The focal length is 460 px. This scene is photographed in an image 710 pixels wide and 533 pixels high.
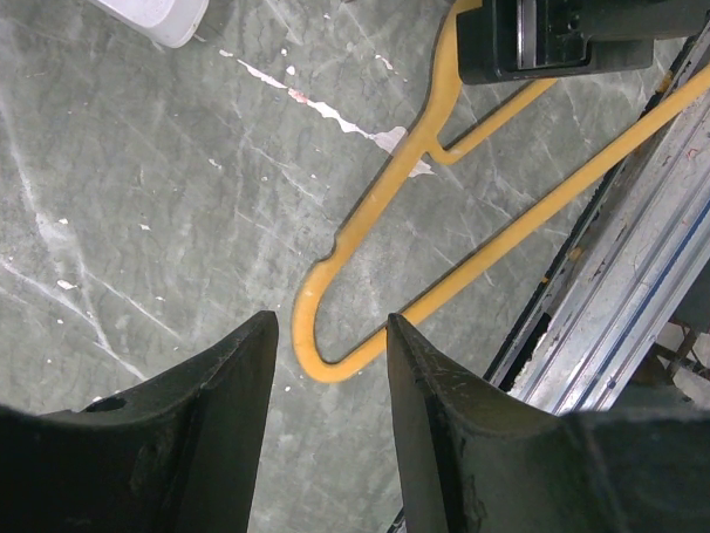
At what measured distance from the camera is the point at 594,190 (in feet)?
0.934

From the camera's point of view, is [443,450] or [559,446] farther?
[443,450]

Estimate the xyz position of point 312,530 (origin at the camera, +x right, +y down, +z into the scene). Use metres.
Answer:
(-0.029, 0.179, 0.307)

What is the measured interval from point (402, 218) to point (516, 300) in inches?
3.82

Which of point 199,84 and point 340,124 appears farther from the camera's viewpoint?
point 340,124

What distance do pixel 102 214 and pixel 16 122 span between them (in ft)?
0.171

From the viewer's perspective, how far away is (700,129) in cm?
29.1

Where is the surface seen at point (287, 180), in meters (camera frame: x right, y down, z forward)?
(-0.035, -0.044, 0.238)

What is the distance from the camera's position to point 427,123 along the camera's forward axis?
9.63 inches

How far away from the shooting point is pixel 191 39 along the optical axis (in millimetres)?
209

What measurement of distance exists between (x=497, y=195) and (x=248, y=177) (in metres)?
0.142

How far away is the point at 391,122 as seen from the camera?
24.3 centimetres

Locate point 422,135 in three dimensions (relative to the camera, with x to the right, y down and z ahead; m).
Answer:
(0.036, -0.070, 0.246)

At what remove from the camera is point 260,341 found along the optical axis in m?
0.129

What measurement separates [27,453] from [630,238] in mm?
339

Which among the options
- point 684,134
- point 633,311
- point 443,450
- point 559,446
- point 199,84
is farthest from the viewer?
point 633,311

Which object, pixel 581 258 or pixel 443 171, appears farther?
pixel 581 258

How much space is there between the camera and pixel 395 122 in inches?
9.57

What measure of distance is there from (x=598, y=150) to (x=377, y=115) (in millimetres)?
141

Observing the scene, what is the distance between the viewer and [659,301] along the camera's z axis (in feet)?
1.053

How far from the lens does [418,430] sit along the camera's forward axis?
97 mm

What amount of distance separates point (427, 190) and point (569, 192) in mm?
92

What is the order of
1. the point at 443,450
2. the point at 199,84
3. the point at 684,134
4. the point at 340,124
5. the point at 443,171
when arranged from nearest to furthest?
1. the point at 443,450
2. the point at 199,84
3. the point at 340,124
4. the point at 443,171
5. the point at 684,134
